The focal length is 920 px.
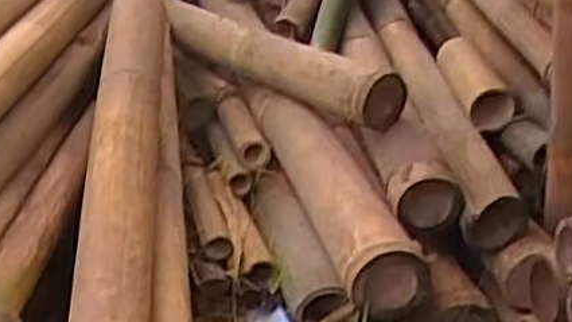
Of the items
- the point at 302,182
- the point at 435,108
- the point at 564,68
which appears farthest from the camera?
the point at 435,108

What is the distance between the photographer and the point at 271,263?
3.816ft

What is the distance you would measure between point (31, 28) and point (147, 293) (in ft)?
1.593

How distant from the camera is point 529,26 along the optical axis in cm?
135.1

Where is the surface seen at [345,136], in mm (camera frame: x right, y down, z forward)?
(80, -33, 1315)

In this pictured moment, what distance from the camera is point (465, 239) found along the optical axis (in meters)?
1.123

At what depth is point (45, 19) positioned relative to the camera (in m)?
1.282

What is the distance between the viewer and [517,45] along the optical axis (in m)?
1.385

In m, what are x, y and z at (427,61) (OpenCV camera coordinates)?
(0.206, -0.146, 1.431)

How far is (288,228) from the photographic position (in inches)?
47.80

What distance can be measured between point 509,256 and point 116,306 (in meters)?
0.472

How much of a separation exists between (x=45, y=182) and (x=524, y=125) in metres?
0.610

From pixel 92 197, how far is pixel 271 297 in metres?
0.280

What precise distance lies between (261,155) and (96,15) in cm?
34.2

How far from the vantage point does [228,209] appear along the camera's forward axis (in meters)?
1.258

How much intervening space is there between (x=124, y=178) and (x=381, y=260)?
30.4 cm

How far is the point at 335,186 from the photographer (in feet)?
3.701

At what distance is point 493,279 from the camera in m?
1.100

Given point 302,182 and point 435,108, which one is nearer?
point 302,182

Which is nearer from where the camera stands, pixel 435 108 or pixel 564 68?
pixel 564 68

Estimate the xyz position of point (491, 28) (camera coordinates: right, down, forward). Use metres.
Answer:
(0.294, -0.189, 1.411)

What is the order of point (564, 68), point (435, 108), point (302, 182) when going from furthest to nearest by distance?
1. point (435, 108)
2. point (302, 182)
3. point (564, 68)
